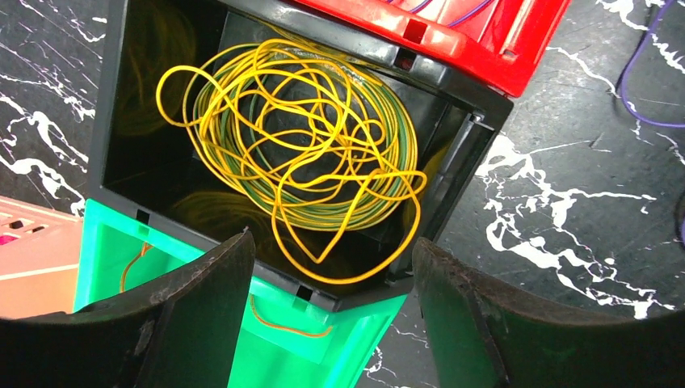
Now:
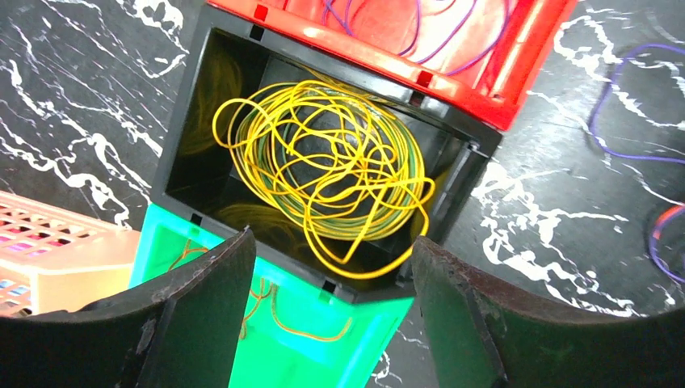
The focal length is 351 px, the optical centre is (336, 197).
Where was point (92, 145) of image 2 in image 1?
[33, 124]
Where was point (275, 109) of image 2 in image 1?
[237, 77]
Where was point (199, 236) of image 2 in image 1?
[149, 235]
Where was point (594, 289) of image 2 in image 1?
[612, 278]
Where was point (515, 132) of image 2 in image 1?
[527, 98]
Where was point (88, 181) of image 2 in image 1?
[35, 167]
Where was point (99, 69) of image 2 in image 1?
[28, 32]
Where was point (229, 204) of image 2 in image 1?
[186, 195]
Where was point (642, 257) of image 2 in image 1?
[670, 241]
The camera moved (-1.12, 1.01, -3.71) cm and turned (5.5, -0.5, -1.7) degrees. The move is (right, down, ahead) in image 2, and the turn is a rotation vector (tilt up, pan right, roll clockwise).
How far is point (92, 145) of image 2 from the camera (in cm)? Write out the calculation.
Match in image 1: (33, 124)
Lens distortion: small
Without the rotation = (33, 124) rotated by (-5.5, 0.5, 1.7) degrees = (45, 150)
Disparity in x = 45 − 92 = -47 px
Pixels from centre = 45 − 336 = -291 px
Depth = (focal length × move right − pixels from centre × move ahead) / disparity = (351 × (-1.12) − (-291) × (-3.71)) / (-47) = (-393.12 − 1079.61) / (-47) = -1472.73 / (-47) = 31.3 cm
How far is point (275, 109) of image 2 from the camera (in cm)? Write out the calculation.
Match in image 1: (237, 77)
Lens distortion: small
Without the rotation = (237, 77) rotated by (-5.5, 0.5, 1.7) degrees = (246, 111)
Disparity in x = 246 − 275 = -29 px
Pixels from centre = 246 − 336 = -90 px
Depth = (focal length × move right − pixels from centre × move ahead) / disparity = (351 × (-1.12) − (-90) × (-3.71)) / (-29) = (-393.12 − 333.9) / (-29) = -727.02 / (-29) = 25.1 cm
